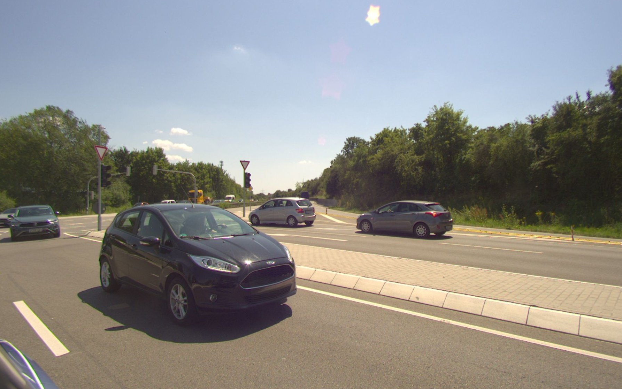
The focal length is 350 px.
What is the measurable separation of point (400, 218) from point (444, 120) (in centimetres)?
2294

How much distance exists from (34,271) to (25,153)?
51056 mm

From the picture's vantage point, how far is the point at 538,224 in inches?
920

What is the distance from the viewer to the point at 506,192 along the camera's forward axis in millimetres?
28057

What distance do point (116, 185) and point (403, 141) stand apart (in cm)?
5385

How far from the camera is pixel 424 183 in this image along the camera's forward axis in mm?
35811

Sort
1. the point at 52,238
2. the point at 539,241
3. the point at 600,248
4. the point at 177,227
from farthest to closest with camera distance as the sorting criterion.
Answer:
1. the point at 52,238
2. the point at 539,241
3. the point at 600,248
4. the point at 177,227

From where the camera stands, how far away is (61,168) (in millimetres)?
49297

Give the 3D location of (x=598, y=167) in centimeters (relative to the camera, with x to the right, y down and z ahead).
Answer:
(1938, -180, 2370)

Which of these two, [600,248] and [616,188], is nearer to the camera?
[600,248]

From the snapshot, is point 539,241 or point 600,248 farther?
point 539,241

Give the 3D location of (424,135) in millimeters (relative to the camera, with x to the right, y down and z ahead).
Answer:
(10891, -5470, 33452)

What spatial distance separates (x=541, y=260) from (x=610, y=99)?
20.9 metres

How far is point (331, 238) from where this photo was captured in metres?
13.1

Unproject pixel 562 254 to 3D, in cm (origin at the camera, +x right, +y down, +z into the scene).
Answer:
(685, 160, 955)

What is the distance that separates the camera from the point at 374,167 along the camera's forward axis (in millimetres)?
44440

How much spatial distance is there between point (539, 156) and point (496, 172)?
2947 mm

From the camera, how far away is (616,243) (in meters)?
12.6

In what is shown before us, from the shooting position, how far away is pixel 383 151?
39.0 metres

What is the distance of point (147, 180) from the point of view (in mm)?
71168

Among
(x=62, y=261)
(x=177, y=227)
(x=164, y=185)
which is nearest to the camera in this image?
(x=177, y=227)

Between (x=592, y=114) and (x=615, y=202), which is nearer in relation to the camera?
(x=615, y=202)

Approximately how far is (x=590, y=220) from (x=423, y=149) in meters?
17.3
